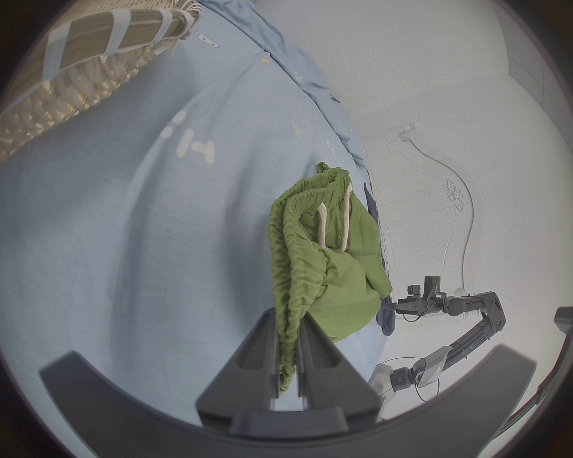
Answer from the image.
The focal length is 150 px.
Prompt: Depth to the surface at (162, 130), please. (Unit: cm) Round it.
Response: 8 centimetres

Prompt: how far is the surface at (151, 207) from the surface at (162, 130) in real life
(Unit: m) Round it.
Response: 0.06 metres

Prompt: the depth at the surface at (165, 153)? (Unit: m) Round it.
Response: 0.08 metres

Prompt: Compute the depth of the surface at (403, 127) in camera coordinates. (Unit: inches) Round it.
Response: 38 inches

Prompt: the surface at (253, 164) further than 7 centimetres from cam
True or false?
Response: true

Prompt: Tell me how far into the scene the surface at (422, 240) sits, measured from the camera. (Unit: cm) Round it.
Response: 74 centimetres

